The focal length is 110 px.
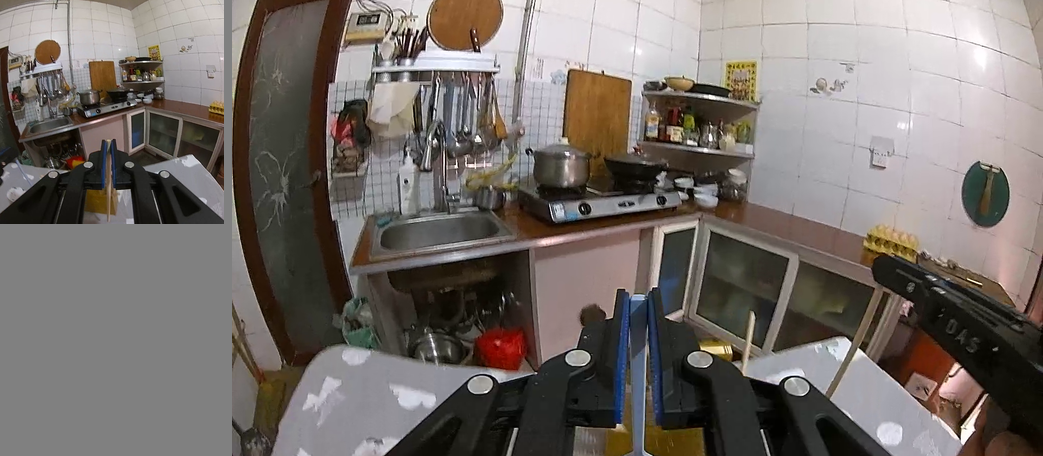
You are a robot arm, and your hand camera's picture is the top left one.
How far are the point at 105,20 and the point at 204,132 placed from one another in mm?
2206

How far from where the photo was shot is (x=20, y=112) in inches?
46.18

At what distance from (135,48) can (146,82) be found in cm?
84.6

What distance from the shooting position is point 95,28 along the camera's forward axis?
148.6 cm

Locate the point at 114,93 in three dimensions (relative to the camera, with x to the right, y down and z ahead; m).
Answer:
(0.035, -0.242, 1.444)

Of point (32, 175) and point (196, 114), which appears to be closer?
point (32, 175)

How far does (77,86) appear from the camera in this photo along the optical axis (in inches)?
60.65

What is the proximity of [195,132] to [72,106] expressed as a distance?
1.549m

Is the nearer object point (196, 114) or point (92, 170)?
point (92, 170)

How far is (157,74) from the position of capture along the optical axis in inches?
68.25

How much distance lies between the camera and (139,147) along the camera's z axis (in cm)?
159.0

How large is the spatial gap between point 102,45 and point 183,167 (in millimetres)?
1861

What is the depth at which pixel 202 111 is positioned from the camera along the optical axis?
102.9cm

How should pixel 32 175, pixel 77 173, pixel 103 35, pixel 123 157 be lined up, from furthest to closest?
pixel 103 35, pixel 32 175, pixel 123 157, pixel 77 173

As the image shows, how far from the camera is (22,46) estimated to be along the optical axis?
0.987 meters

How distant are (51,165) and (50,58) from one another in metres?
1.366

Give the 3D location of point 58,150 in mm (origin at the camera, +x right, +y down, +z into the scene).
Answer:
(-681, 493, 1290)

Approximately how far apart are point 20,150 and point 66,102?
1.049m

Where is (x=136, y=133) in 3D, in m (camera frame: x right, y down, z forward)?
(0.339, 0.297, 1.520)

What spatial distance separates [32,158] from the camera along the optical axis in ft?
2.826

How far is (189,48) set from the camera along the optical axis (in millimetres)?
1174

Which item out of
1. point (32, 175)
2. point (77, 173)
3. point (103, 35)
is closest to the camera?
point (77, 173)

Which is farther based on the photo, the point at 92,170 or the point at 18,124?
the point at 18,124
